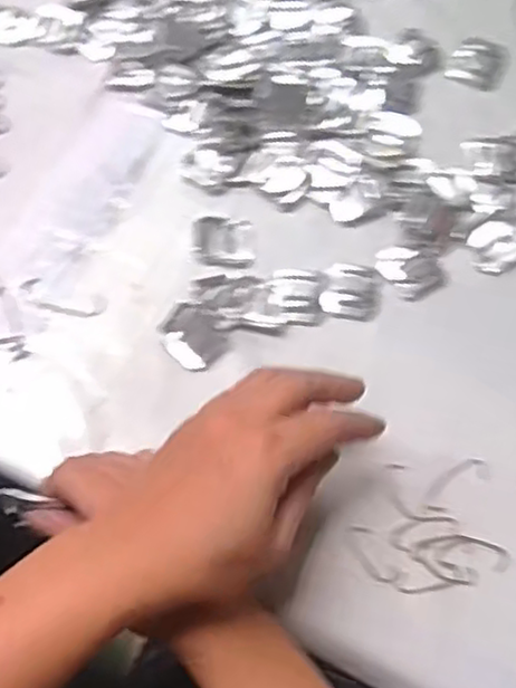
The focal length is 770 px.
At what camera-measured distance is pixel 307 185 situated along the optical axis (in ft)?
1.625

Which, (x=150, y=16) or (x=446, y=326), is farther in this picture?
(x=150, y=16)

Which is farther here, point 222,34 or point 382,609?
point 222,34

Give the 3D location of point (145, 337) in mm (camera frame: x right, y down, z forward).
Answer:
(-66, -2, 448)

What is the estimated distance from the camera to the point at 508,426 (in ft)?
1.471

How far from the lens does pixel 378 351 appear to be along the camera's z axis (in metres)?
0.461

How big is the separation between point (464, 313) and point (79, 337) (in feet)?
0.757

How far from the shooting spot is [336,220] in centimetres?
49.1

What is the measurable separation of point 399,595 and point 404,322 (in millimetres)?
161

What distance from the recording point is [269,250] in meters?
0.483

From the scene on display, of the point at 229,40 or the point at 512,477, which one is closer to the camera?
the point at 512,477

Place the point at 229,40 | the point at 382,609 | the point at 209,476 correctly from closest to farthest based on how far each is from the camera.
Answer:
the point at 209,476, the point at 382,609, the point at 229,40

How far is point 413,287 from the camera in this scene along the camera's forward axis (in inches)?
18.80

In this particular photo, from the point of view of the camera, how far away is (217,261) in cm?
47.3

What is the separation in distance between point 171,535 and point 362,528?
154mm

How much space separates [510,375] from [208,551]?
0.811ft

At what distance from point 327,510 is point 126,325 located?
158mm

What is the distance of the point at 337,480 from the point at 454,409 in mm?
82

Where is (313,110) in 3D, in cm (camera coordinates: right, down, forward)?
(3.4, -14.6, 50.5)

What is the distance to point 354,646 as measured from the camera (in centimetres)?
39.6

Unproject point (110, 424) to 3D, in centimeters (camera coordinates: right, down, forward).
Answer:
(-8.5, 4.7, 43.2)

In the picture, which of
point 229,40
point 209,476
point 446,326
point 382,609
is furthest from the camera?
point 229,40

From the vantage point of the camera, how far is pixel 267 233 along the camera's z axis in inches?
19.15
